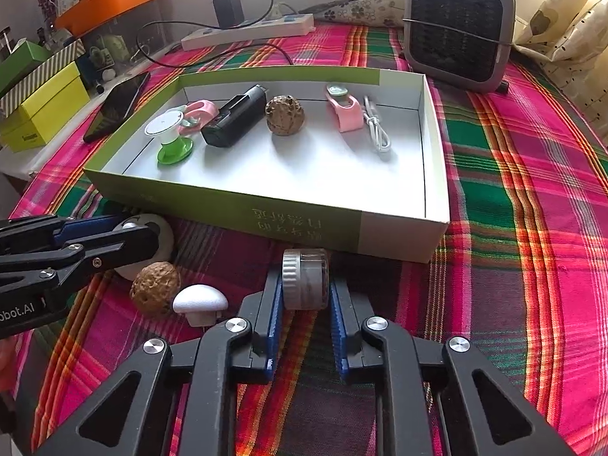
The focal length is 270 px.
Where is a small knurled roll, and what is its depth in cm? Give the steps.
Location: (305, 281)
Edges: (305, 249), (305, 310)
Size in pixels = 310 - 249 = 61 px
Actual size ≈ 2.5 cm
Depth = focal length · actual size / size in pixels = 270 · 2.5 / 61 = 11.1 cm
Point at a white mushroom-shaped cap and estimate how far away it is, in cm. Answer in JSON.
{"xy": [199, 300], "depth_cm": 10.5}
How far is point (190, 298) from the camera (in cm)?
10.6
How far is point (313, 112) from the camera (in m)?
0.217
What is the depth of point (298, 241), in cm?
14.0
